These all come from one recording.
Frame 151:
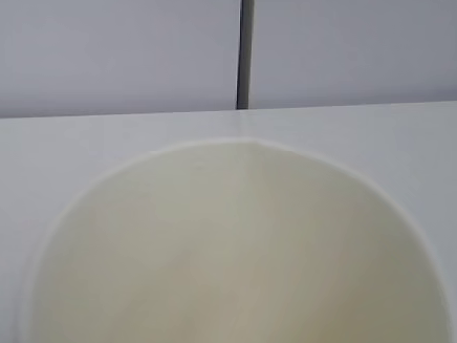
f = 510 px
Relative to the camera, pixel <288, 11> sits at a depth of 30 centimeters.
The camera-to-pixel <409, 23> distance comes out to 32 centimeters.
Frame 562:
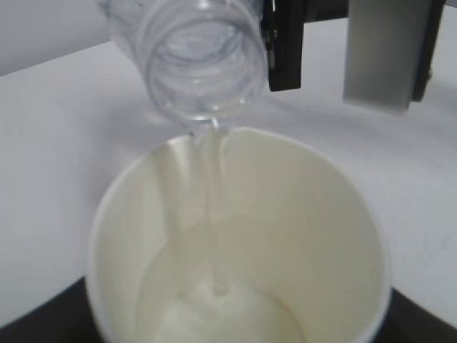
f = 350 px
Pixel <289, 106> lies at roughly 32 centimeters from the camera.
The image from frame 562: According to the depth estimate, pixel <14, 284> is 18 centimeters from the camera.
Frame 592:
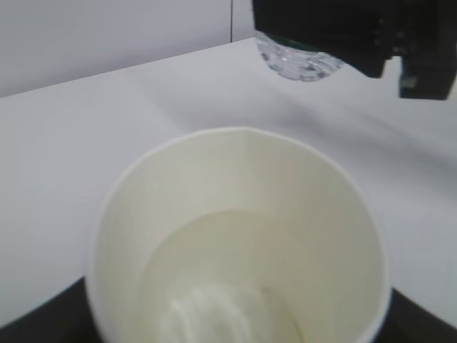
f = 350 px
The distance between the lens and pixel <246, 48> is 45 centimeters.
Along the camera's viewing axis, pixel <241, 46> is 46 centimeters out.
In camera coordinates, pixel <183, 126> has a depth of 31 centimeters.
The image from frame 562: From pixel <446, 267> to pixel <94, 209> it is 21 centimeters.
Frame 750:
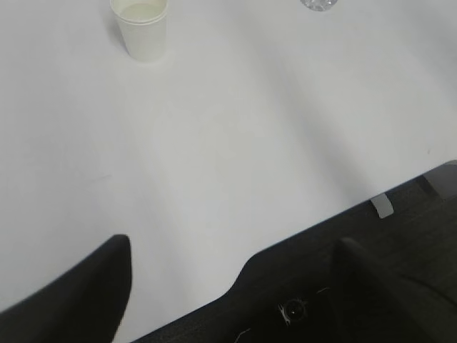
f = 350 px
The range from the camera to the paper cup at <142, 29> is 41 centimeters.
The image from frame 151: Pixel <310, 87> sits 33 centimeters from the camera.
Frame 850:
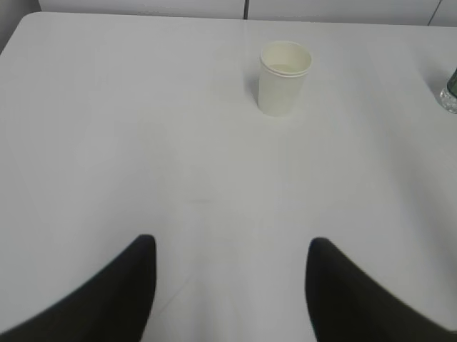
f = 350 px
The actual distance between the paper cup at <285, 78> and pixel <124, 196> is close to 24 centimeters.
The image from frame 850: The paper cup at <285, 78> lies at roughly 43 centimeters from the camera.
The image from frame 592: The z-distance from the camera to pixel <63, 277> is 19 centimeters.
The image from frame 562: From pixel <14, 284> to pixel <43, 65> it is 26 centimeters.
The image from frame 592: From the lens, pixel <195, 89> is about 36 centimeters away.
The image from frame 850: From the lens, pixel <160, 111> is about 49 centimeters away.
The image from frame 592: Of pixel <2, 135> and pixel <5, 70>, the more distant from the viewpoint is pixel <5, 70>.
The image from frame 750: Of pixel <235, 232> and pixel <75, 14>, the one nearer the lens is pixel <235, 232>.
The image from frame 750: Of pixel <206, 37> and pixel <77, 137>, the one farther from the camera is pixel <206, 37>.
